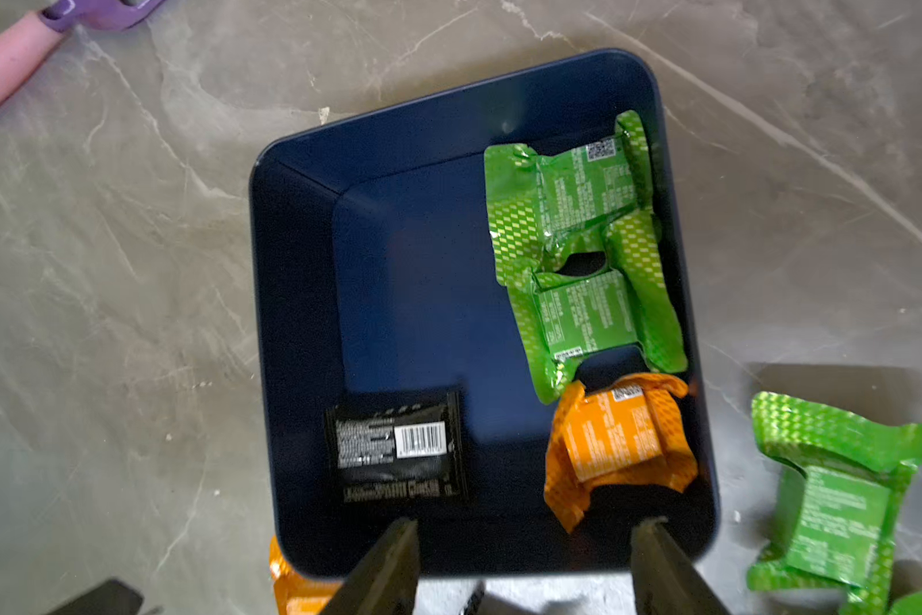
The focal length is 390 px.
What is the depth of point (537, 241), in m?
0.20
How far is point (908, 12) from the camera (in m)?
0.18
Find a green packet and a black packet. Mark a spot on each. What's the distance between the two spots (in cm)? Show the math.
Green packet: at (569, 203), depth: about 19.1 cm
Black packet: at (397, 459), depth: about 20.1 cm
Difference in the image plane: about 15.0 cm
Depth difference = 20.1 - 19.1 = 1.0 cm
Total distance = sqrt(difference in the image plane^2 + depth difference^2) = sqrt(15.0^2 + 1.0^2) = 15.0 cm
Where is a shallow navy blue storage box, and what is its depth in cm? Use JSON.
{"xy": [381, 299], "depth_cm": 22.6}
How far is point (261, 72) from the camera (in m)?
0.25
